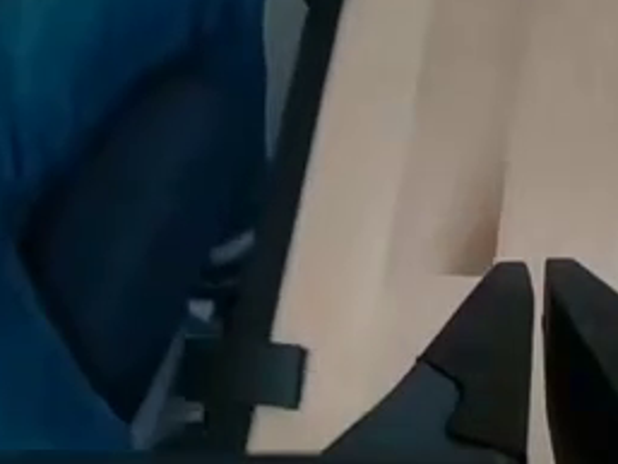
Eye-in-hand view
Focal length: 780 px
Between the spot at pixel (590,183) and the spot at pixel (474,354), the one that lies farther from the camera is the spot at pixel (590,183).
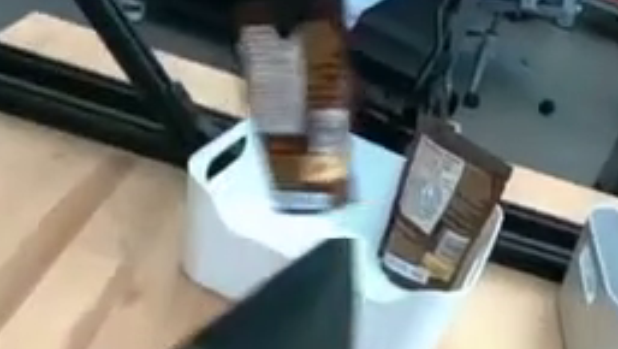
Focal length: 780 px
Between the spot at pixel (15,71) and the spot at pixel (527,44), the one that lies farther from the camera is the spot at pixel (527,44).
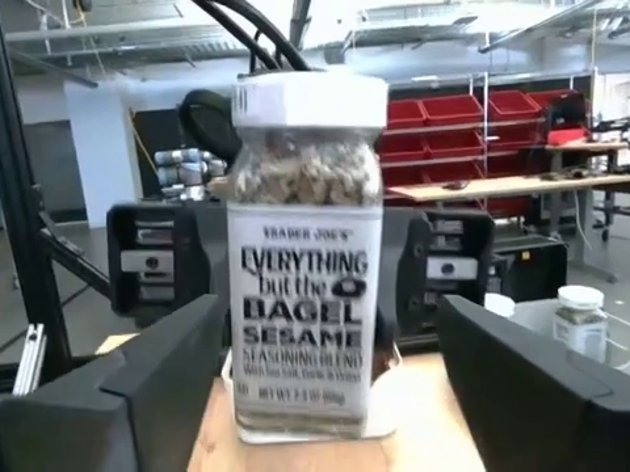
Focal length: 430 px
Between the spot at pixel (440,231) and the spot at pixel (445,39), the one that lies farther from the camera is the spot at pixel (445,39).
